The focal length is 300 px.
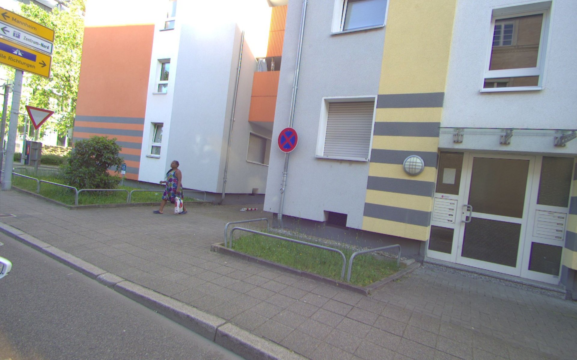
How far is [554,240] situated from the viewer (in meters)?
5.09

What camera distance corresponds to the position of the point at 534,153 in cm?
503

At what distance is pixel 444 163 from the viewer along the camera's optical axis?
5966 mm

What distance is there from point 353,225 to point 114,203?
7.09 meters

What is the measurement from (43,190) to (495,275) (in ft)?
40.0

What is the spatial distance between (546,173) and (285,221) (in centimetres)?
521

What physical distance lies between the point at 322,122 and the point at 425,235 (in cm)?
323

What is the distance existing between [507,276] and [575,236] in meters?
1.18

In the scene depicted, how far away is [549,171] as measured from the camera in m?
5.16

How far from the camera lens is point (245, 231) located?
7.43 m

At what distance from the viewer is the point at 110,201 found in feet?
29.2

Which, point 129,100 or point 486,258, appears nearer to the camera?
point 486,258

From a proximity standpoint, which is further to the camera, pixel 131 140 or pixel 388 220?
pixel 131 140

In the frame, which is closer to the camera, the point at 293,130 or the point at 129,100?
the point at 293,130

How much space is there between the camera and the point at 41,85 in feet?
86.7

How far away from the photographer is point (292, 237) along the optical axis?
674 centimetres

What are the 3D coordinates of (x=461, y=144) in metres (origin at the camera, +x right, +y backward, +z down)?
(3.20, -5.53, -0.79)

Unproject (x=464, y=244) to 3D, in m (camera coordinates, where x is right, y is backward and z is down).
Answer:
(3.39, -5.76, 1.06)

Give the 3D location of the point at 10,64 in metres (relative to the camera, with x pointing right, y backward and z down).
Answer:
(-8.62, -9.14, -3.66)

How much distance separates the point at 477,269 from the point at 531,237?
1.03 meters

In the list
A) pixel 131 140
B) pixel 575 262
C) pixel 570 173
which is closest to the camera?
pixel 575 262

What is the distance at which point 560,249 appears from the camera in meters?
5.09

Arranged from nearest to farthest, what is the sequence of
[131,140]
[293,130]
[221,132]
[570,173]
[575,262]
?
[575,262] → [570,173] → [293,130] → [221,132] → [131,140]
